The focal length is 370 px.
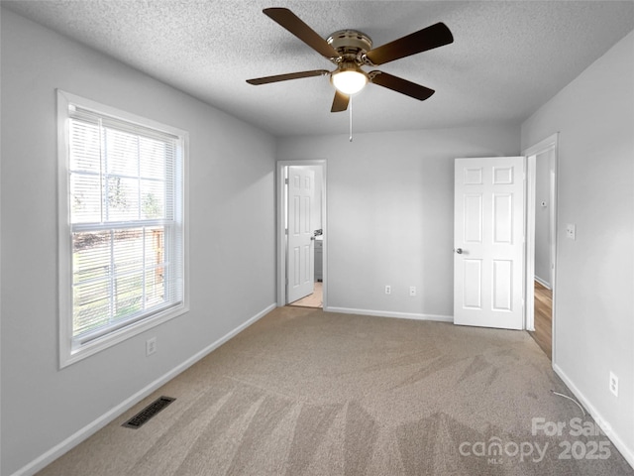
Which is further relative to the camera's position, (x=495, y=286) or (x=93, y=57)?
(x=495, y=286)

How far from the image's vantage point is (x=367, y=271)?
192 inches

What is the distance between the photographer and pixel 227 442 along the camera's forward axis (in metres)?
2.20

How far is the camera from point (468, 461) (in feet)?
6.65

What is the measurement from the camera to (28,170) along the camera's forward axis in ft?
6.30

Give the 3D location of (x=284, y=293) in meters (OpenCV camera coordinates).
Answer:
(-0.46, 0.78, 5.25)

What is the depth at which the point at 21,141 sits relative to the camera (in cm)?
188

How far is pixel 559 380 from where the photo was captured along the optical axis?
2986mm

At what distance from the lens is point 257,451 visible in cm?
212

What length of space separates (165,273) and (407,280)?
2.95 metres

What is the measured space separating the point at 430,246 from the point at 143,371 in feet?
11.2

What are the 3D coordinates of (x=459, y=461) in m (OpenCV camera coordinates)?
(0.78, 1.22, 2.03)

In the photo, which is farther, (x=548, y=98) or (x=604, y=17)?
(x=548, y=98)

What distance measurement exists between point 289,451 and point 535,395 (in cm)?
188

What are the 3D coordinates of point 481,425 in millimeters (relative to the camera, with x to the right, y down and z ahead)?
(1050, 1195, 2363)

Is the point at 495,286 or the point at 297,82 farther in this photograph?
the point at 495,286

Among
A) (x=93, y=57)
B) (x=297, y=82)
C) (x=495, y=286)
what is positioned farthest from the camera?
(x=495, y=286)

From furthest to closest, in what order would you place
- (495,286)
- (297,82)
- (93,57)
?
(495,286) > (297,82) > (93,57)

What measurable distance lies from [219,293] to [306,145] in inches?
92.6

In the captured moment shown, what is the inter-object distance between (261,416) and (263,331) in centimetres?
174

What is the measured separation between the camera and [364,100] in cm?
340

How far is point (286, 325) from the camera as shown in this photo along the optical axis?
14.5ft

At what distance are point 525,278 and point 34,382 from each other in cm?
446
